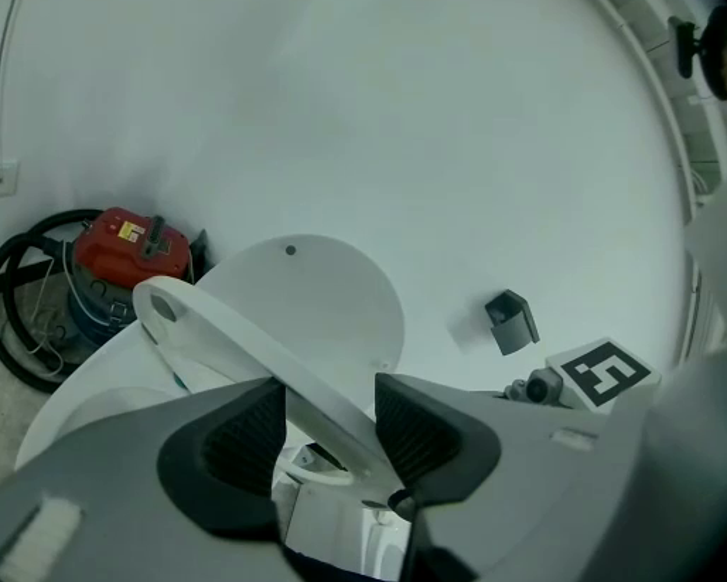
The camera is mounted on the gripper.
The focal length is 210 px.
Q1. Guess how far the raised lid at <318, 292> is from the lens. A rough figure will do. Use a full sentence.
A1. As far as I can tell, the raised lid at <318, 292> is 33 centimetres from the camera.

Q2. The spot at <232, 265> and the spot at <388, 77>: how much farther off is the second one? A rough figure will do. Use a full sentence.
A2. The spot at <388, 77> is more remote from the camera than the spot at <232, 265> by 16 centimetres.

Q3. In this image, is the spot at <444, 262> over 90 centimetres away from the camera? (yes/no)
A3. No

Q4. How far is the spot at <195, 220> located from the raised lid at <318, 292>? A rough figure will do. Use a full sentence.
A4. distance from the spot at <195, 220> to the raised lid at <318, 292> is roughly 65 centimetres

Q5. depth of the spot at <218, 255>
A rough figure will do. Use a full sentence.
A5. The distance from the camera to the spot at <218, 255> is 65 centimetres.

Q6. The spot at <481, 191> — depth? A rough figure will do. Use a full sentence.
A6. Relative to the camera, the spot at <481, 191> sits at a depth of 56 centimetres.

